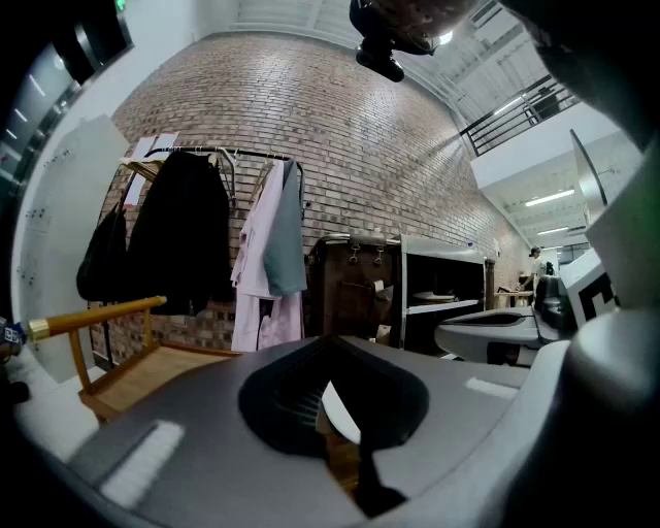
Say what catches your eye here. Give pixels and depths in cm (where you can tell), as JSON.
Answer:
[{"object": "metal clothes rack", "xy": [197, 152]}, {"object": "red-brown brick wall", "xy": [351, 145], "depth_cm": 113.1}]

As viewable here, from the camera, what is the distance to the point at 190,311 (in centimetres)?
49.4

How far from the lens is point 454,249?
0.682m

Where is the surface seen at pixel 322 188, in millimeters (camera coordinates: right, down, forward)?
(-57, -509, 1009)

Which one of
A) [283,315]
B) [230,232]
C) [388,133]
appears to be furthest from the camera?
[388,133]

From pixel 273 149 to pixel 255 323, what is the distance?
43.57 inches

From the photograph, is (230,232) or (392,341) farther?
(230,232)

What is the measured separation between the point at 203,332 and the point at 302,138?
4.856 feet

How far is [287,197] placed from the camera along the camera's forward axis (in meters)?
0.477

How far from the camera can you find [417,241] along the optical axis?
613mm

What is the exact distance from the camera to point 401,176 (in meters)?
1.283

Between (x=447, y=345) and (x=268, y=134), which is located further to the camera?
(x=268, y=134)

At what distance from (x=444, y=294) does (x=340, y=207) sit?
88.2 centimetres

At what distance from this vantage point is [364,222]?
109.1 centimetres

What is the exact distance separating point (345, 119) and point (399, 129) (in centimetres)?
73.3

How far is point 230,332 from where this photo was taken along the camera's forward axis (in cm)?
76.2

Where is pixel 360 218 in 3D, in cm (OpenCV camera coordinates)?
(21.4, -31.7, 108.4)

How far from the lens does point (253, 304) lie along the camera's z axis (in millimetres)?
522
